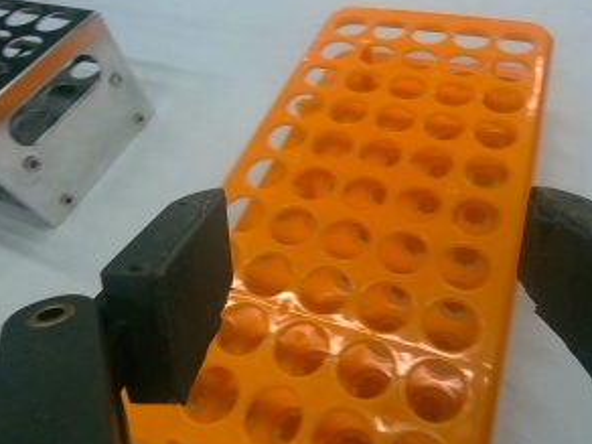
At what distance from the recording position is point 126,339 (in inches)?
2.93

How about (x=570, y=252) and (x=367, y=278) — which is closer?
(x=570, y=252)

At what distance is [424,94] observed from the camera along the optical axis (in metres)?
0.198

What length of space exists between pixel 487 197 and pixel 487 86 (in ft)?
0.214

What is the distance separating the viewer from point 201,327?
0.284ft

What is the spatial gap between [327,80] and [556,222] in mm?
159

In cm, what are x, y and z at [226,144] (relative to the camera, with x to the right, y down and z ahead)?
(-4.2, -4.8, 27.8)

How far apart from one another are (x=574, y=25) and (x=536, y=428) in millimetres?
263

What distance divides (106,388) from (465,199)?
0.458ft

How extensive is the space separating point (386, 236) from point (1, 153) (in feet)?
0.628

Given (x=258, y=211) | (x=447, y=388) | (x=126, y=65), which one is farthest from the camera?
(x=126, y=65)

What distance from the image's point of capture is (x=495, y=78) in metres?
0.196

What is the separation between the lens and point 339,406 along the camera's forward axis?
132 millimetres

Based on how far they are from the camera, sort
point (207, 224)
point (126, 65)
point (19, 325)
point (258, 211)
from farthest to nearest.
1. point (126, 65)
2. point (258, 211)
3. point (207, 224)
4. point (19, 325)

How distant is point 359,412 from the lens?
0.425 ft

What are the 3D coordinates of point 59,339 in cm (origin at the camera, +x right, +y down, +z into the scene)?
(-3.3, 1.7, 6.7)

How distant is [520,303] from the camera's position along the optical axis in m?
0.184

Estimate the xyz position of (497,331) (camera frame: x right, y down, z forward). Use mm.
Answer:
(64, 35, 133)

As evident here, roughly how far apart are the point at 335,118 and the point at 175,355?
0.151 m

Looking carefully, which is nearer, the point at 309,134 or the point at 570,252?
the point at 570,252

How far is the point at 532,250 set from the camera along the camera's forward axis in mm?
92

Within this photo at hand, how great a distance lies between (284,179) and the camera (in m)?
0.186

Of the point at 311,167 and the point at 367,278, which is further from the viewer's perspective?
the point at 311,167
